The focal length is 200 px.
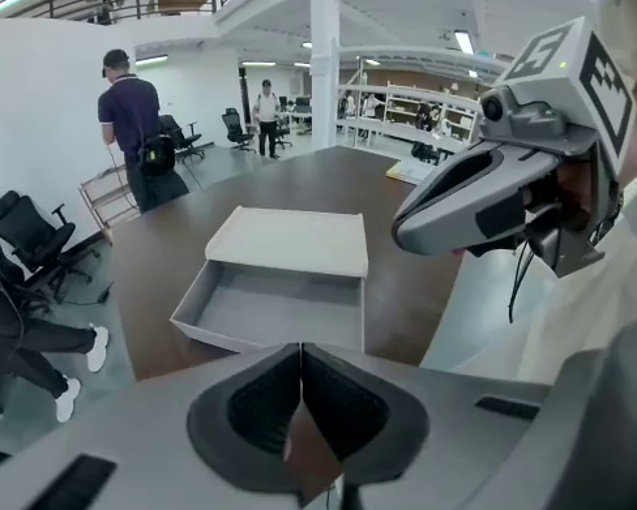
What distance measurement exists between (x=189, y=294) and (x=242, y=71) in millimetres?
6587

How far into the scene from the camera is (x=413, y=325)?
0.295 metres

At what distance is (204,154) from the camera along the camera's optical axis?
3.967 meters

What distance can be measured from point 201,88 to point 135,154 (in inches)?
182.10

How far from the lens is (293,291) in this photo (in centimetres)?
32.3

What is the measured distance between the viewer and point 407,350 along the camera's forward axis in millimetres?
265

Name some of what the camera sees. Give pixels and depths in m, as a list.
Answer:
- drawer [266, 307]: 0.298 m

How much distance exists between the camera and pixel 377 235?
0.464 m

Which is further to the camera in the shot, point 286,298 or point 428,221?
point 286,298

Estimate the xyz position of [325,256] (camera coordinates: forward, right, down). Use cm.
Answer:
(28.8, 1.1, 0.2)

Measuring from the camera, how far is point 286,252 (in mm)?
293

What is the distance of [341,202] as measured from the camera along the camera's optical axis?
0.576m

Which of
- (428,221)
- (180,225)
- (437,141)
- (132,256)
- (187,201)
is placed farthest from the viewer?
(437,141)

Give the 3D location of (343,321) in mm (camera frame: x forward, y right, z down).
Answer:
(288, 39, 100)

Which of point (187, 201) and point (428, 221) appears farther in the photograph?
point (187, 201)

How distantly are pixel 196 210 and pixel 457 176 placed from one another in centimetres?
63.1

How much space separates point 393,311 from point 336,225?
175mm

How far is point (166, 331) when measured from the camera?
25.6cm
